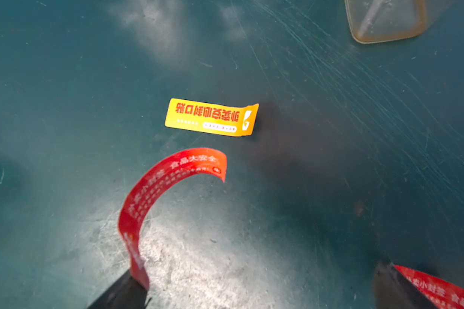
Question: Teleop here, how wide is the label at <202, 117> so I can set the jaws?
Answer: approximately 21 millimetres

Question: camera to the label at <202, 117> distance pls
Answer: approximately 193 millimetres

